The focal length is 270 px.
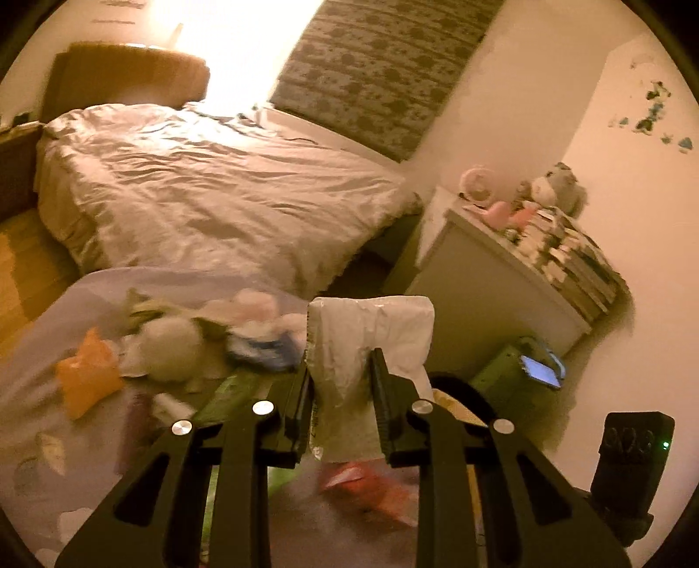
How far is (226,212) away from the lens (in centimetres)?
61.3

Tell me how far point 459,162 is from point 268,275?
1.52 m

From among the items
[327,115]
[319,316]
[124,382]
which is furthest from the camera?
[327,115]

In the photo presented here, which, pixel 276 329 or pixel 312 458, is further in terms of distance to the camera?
pixel 276 329

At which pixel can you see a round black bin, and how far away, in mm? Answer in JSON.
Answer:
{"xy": [463, 393], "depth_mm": 535}

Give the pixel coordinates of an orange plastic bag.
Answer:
(88, 382)

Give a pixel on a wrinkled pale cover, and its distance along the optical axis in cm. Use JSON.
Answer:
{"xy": [210, 197], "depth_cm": 64.5}

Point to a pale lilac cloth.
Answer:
[44, 437]

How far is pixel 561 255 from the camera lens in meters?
0.57

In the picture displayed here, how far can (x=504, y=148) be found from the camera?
1315mm

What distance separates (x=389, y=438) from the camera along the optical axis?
71 mm

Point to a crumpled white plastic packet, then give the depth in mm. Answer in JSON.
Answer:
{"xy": [367, 350], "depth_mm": 114}

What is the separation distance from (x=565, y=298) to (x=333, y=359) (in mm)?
787

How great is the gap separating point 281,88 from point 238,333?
2.12 metres

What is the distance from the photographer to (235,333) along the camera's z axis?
1.001 ft

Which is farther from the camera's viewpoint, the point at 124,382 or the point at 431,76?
the point at 431,76

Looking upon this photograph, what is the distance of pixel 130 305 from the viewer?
23.0 cm

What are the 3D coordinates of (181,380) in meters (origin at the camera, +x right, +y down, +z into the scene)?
(-0.157, 0.085, 0.217)

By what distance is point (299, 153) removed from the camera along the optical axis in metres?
1.52

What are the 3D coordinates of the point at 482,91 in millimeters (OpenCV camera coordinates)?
(902, -1306, 1201)

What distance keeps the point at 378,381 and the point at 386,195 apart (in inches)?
54.56

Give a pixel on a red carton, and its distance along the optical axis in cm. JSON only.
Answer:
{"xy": [371, 485], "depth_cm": 18.6}

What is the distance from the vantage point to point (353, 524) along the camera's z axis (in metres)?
0.18
